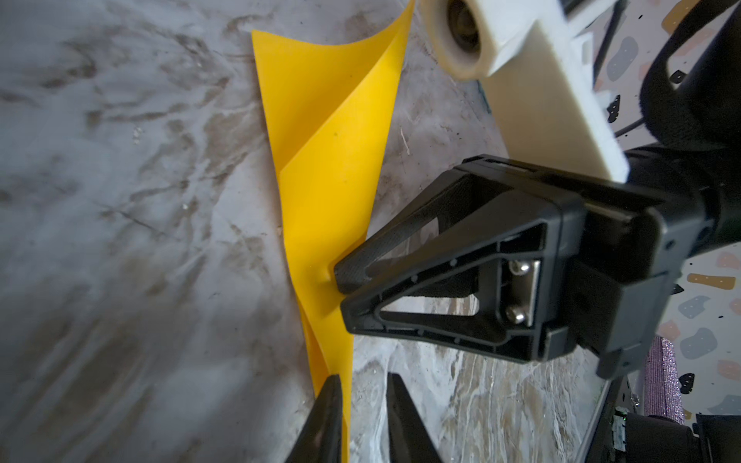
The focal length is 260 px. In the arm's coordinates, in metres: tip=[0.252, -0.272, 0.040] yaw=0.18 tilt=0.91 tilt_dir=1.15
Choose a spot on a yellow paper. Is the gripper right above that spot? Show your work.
Yellow paper: pixel (330, 176)
Spot straight below the gripper: (323, 378)
Gap right in the image ≈ -0.012 m (measured in the arm's xy plane; from this camera angle, the point appears right of the landing spot)
Gap up in the image ≈ 0.080 m
Image right, in the arm's axes = (cos(yaw), sin(yaw)) = (cos(0.18), sin(0.18)) = (0.984, 0.179)
Image up, in the arm's axes = (-sin(yaw), cos(yaw)) = (-0.179, 0.984)
Move = gap right · image right + gap up · image up = -0.012 · (0.984, 0.179) + 0.080 · (-0.179, 0.984) = (-0.026, 0.077) m
New position = tip + move = (0.252, -0.272) + (-0.026, 0.077) = (0.226, -0.195) m
Distance to move = √((-0.026)² + 0.077²) = 0.081 m
Lined up (within 0.02 m)? 0.081 ≥ 0.02, so no
